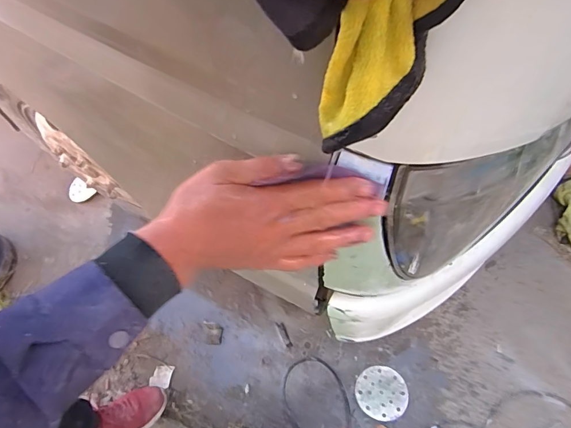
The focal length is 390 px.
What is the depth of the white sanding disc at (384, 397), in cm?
109.9
